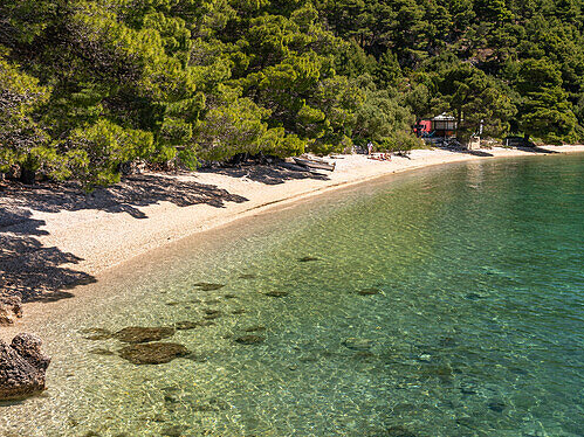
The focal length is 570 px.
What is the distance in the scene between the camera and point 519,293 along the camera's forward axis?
46.3ft

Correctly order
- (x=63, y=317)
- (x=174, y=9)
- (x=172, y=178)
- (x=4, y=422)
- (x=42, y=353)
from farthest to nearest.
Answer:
1. (x=172, y=178)
2. (x=174, y=9)
3. (x=63, y=317)
4. (x=42, y=353)
5. (x=4, y=422)

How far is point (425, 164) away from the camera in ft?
161

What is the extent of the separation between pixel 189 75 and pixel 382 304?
9.26 m

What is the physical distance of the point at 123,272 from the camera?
51.8ft

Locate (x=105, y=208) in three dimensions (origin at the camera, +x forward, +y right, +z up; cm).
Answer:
(2146, -660, 38)

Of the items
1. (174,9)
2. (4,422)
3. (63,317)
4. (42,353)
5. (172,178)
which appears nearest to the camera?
(4,422)

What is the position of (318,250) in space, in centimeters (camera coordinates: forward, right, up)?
(1848, 97, -103)

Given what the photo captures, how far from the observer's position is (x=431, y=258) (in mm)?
17747

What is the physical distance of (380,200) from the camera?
96.9 ft

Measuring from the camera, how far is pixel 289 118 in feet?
104

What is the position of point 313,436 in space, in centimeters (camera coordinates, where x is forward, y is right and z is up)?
(793, 33, -302)

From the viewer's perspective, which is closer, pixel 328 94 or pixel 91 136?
pixel 91 136

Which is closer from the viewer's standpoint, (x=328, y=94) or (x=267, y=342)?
(x=267, y=342)

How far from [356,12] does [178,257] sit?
196 feet

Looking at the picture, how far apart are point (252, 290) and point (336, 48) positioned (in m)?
26.6

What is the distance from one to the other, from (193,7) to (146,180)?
8220mm

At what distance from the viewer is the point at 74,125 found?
14.1 metres

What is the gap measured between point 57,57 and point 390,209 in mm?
16709

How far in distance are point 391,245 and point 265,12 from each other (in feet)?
57.9

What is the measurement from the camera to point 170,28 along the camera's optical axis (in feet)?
65.9

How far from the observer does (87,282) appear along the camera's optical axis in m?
14.8

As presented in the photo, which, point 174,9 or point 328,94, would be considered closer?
point 174,9
